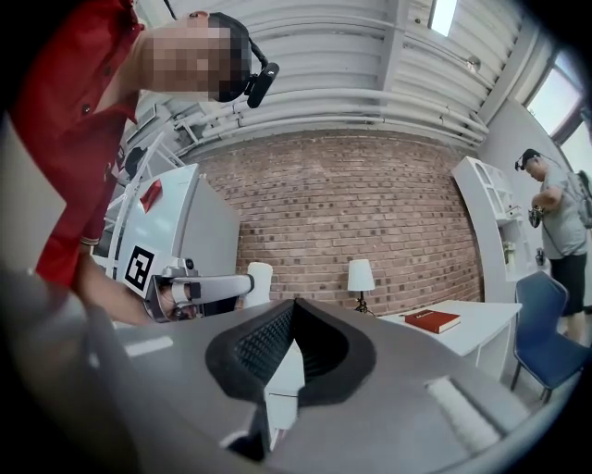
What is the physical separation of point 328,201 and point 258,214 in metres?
0.578

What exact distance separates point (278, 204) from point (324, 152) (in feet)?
2.300

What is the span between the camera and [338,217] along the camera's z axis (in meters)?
1.029

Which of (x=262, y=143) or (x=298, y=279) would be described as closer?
(x=298, y=279)

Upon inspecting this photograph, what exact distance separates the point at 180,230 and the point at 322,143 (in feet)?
4.699

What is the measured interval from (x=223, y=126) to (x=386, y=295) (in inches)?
86.50

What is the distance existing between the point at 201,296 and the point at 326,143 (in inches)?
62.11

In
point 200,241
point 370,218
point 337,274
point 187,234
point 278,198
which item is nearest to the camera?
point 187,234

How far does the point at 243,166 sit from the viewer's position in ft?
4.324

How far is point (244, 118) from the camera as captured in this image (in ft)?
3.875

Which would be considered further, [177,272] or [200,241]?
[200,241]

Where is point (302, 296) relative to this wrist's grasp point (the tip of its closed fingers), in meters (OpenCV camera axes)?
(0.032, 0.374, 0.779)

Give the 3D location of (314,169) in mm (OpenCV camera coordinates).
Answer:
(142, -568, 1191)

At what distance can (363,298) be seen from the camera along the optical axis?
729mm

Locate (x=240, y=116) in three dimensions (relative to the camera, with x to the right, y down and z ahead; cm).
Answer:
(-61.6, -125.5, 118.1)

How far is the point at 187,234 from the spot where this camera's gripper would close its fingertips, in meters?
0.606

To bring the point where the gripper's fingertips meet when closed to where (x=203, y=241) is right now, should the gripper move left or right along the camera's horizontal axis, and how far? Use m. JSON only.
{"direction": "left", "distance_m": 0.458}

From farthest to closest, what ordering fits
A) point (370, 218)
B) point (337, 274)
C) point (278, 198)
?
1. point (278, 198)
2. point (370, 218)
3. point (337, 274)

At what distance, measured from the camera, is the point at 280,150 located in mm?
1322

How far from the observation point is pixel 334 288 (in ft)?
2.889

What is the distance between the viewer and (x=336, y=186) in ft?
3.645

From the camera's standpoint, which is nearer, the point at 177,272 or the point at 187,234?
the point at 177,272

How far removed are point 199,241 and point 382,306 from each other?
1.157m

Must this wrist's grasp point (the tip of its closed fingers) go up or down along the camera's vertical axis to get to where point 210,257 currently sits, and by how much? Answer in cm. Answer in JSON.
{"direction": "down", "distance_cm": 7.8}

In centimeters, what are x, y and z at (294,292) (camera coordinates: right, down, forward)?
(-2.5, 40.1, 90.2)

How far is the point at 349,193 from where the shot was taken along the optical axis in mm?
1079

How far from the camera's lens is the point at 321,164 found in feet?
3.941
